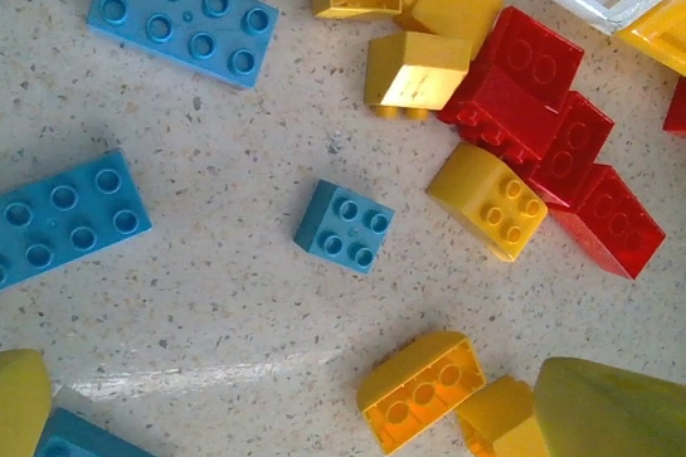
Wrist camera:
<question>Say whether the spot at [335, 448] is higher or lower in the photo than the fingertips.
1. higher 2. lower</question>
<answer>2.</answer>
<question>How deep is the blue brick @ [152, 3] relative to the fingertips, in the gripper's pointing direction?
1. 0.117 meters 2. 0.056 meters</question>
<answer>1.</answer>
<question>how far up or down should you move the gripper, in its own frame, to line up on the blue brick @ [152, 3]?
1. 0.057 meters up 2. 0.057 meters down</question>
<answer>1.</answer>
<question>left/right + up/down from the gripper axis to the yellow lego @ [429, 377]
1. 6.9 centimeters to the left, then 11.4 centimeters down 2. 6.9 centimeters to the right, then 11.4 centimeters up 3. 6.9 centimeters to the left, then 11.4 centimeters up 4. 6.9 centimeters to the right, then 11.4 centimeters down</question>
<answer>4.</answer>
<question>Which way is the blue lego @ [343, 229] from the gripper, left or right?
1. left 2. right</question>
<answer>2.</answer>
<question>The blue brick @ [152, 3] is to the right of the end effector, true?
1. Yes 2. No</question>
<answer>2.</answer>
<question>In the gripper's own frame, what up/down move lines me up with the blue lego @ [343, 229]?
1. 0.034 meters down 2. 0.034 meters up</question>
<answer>1.</answer>
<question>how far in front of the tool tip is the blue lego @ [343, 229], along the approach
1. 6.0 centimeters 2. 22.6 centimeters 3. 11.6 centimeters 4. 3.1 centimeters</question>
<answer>3.</answer>
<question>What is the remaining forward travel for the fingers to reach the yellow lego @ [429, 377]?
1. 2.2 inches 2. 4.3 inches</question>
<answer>2.</answer>
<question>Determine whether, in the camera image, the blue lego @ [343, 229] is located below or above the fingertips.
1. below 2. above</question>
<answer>2.</answer>
